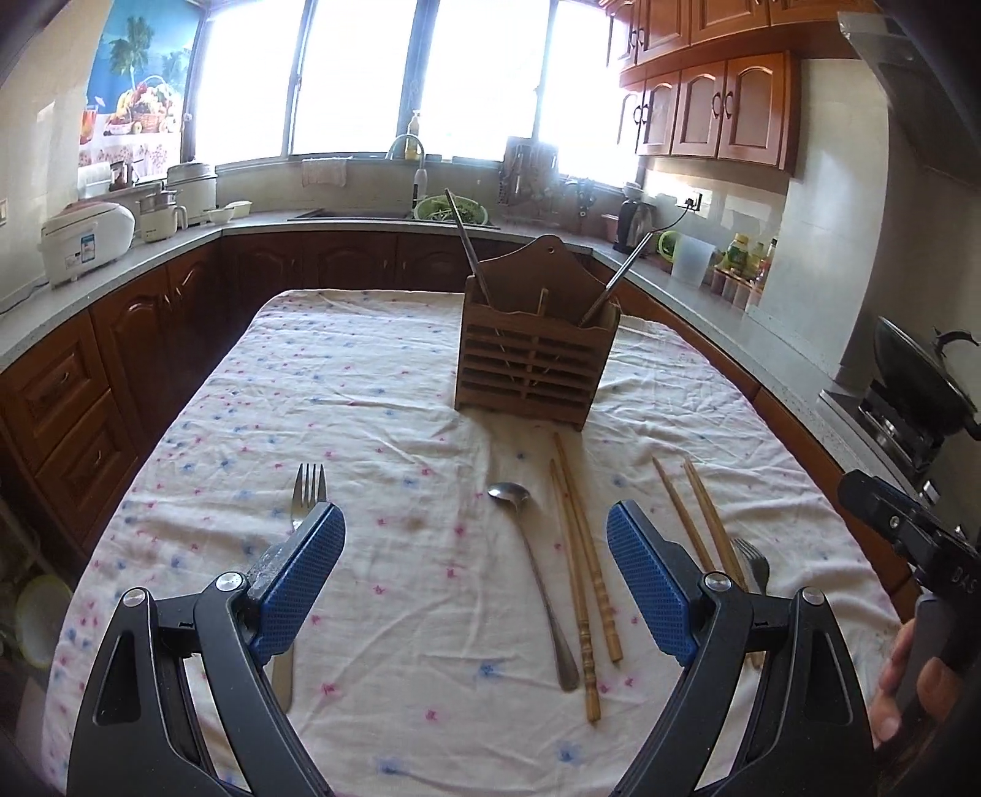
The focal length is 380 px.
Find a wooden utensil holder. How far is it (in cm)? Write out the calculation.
Position in the image: (522, 363)
Endpoints: (460, 342), (604, 367)
Apparent size = sqrt((604 - 460)**2 + (367 - 342)**2) = 146 px
Real size ~ 14.5 cm
Distance from the camera = focal length * real size / apparent size = 380 * 14.5 / 146 = 37.7 cm
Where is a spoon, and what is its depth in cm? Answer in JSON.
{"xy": [506, 491], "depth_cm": 30.3}
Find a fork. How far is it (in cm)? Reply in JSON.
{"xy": [758, 563], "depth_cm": 23.9}
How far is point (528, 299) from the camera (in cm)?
38.8
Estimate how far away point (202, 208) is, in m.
1.185
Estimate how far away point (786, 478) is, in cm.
35.2
